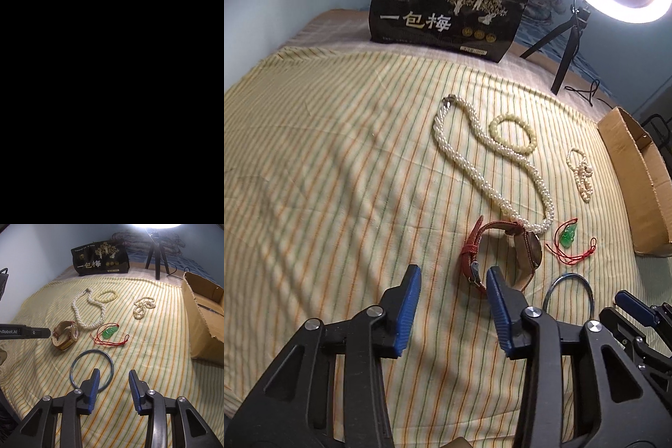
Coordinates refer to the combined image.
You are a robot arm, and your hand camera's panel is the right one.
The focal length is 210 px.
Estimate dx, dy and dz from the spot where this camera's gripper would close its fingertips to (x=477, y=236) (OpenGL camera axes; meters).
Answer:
(0.018, 0.023, -0.013)

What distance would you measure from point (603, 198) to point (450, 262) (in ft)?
0.721

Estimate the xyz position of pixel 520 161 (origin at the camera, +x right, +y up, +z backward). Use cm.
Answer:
(7.2, 6.1, -19.6)

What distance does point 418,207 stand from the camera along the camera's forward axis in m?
0.157

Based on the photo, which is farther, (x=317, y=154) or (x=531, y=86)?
(x=531, y=86)

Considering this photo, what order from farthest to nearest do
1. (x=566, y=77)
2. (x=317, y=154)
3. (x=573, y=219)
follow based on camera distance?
(x=566, y=77)
(x=573, y=219)
(x=317, y=154)

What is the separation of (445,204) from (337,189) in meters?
0.085

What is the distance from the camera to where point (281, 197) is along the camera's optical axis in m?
0.129

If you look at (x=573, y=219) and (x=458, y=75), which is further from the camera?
(x=458, y=75)

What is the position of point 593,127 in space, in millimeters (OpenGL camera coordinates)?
(264, 172, -290)

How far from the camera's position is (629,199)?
22.5 centimetres

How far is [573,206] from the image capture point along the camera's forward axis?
0.199m

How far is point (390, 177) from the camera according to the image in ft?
0.521

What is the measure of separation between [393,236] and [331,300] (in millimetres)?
64

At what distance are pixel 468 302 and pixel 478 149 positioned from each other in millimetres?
136

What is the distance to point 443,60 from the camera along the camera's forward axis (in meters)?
0.242

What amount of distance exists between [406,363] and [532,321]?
96mm

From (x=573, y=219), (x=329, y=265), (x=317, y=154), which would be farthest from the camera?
(x=573, y=219)

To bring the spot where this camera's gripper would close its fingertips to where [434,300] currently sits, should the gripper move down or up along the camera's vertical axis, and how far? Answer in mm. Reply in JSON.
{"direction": "down", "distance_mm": 22}

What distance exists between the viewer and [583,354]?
5.7cm

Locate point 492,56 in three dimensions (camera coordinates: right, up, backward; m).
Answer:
(0.075, 0.284, -0.272)

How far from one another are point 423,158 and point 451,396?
190mm

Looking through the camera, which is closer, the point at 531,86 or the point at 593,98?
the point at 531,86

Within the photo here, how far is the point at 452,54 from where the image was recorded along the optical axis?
0.840 feet

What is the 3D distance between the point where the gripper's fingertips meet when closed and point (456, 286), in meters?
0.020

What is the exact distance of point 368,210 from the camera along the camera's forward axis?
0.479ft

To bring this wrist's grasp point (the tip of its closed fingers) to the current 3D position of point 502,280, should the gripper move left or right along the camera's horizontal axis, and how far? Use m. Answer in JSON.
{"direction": "right", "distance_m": 0.025}
